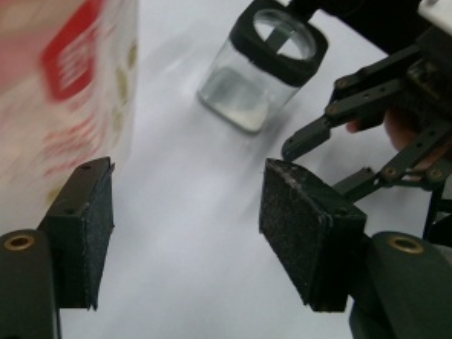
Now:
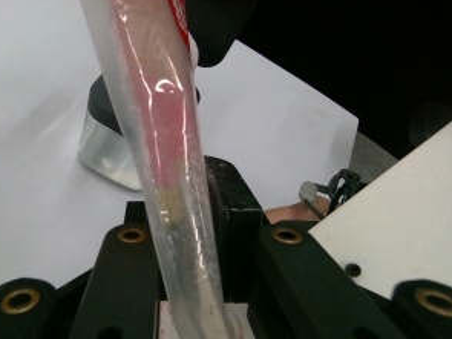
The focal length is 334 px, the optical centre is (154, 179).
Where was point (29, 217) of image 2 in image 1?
[157, 138]
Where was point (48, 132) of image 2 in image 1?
[170, 70]
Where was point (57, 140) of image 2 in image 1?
[178, 77]
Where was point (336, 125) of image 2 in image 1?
hidden
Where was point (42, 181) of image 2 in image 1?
[166, 110]
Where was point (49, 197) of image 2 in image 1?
[173, 124]
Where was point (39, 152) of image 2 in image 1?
[163, 85]
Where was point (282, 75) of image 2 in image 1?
[379, 53]
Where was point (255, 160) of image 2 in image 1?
hidden
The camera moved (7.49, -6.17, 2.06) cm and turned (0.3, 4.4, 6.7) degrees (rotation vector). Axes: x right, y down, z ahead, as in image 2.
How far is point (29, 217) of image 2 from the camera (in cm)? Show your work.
Same point in image 1: (157, 138)
Lens distortion: small
With the camera's turn undone = (157, 138) rotated by (-0.3, -4.4, -6.7) degrees = (127, 141)
Disparity in x = 127 - 29 = 98 px
Pixels from centre = 127 - 154 = -27 px
Depth = (focal length · move right - pixels from centre · move ahead) / disparity = (334 · 7.49 - (-27) · 2.06) / 98 = (2501.66 - (-55.62)) / 98 = 2557.28 / 98 = 26.1 cm
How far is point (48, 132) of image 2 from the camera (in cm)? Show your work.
Same point in image 1: (170, 70)
Lens distortion: small
With the camera's turn undone = (170, 70) rotated by (-0.3, -4.4, -6.7) degrees = (132, 72)
Disparity in x = 132 - 48 = 84 px
Pixels from centre = 132 - 154 = -22 px
Depth = (focal length · move right - pixels from centre · move ahead) / disparity = (334 · 7.49 - (-22) · 2.06) / 84 = (2501.66 - (-45.32)) / 84 = 2546.98 / 84 = 30.3 cm
